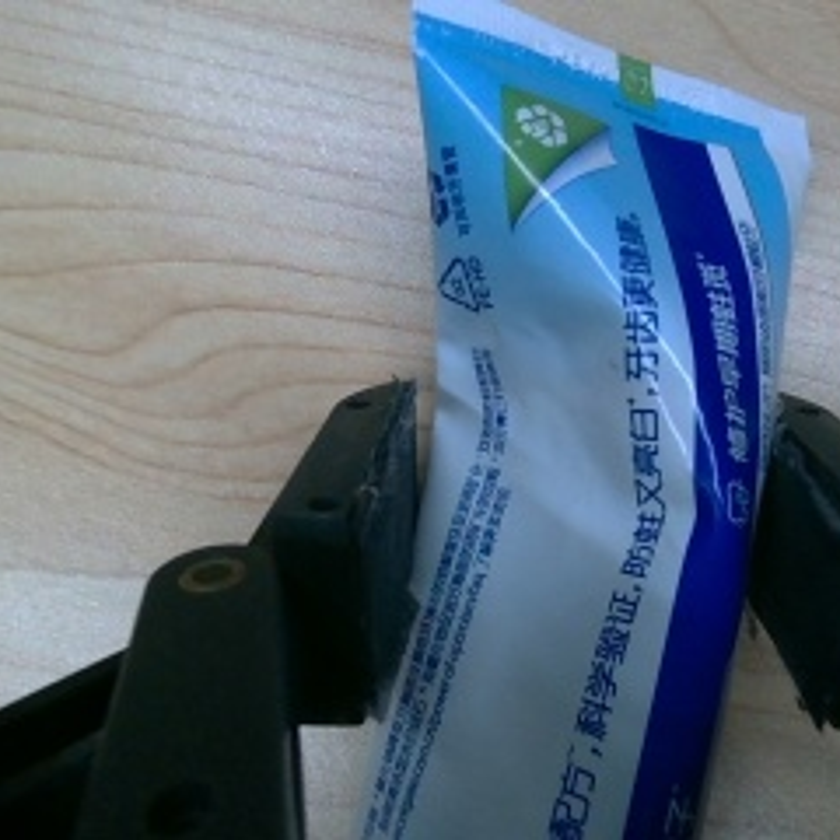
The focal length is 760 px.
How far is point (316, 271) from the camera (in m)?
0.113
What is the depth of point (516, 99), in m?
0.071
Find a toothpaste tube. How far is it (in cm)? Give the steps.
Location: (614, 176)
Endpoints: (435, 420), (767, 440)
Size in the image = √((767 − 435)² + (440 − 420)²) = 333 px
Real size ≈ 3.5 cm
Distance from the camera = focal length × real size / size in the image = 760 × 3.5 / 333 = 8.0 cm
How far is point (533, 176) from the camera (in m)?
0.071
